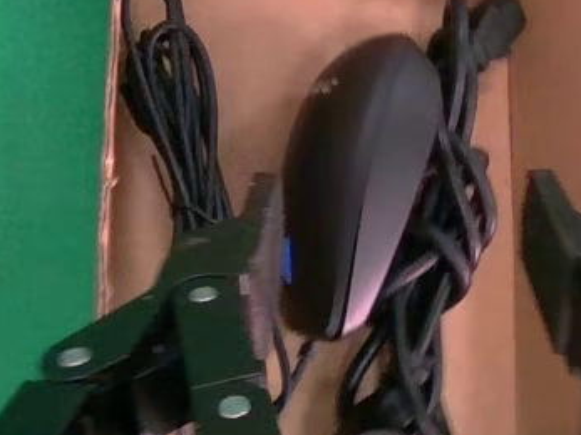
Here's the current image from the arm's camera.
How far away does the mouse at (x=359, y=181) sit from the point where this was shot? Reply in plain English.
I'd say 22.2 centimetres.
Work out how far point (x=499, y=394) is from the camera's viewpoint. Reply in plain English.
The camera is 28.7 centimetres from point (x=499, y=394).
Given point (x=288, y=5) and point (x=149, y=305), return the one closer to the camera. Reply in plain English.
Point (x=149, y=305), I think.
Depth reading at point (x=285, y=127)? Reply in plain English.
26.3 centimetres from the camera.
